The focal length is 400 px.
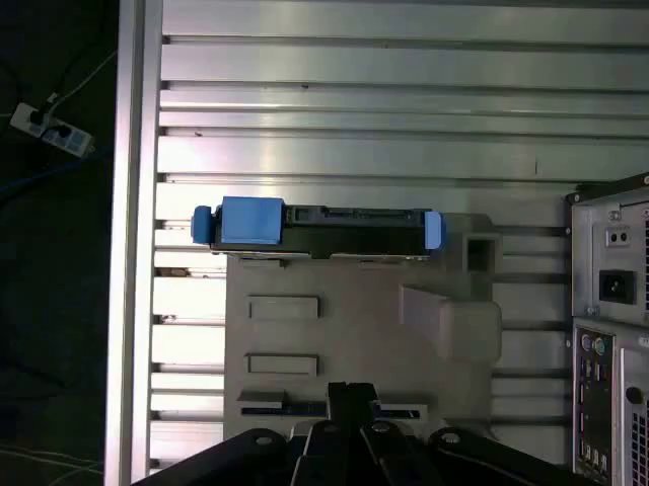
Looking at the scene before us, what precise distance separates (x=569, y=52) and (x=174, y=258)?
37.9 centimetres

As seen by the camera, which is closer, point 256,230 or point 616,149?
point 256,230

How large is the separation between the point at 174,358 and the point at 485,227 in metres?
0.278

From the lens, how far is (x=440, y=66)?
0.340m

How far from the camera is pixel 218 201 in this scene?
1.108 ft

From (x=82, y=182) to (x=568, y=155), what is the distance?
1200 millimetres

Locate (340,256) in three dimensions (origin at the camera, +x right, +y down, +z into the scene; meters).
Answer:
(0.008, 0.004, 0.185)

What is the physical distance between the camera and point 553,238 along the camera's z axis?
33.6 centimetres

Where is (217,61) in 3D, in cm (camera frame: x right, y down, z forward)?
(-8.9, -16.0, 34.2)

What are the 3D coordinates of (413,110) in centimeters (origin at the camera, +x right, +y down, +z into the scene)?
(7.7, -11.6, 34.1)

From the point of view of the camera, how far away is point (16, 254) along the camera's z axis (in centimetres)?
112.3

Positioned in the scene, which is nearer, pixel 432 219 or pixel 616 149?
pixel 432 219

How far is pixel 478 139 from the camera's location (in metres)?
0.340

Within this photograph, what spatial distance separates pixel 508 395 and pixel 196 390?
0.260 meters

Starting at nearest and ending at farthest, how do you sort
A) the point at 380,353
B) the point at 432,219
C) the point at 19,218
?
the point at 432,219 → the point at 380,353 → the point at 19,218

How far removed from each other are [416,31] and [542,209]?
0.606 feet

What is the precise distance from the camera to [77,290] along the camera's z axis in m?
1.124

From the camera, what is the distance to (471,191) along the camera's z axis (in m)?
0.336

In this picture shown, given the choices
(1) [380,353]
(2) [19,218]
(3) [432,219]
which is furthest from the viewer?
(2) [19,218]

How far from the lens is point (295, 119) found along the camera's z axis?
1.117ft

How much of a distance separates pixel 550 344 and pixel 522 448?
0.089 m

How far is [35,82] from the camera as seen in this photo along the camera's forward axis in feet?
3.778
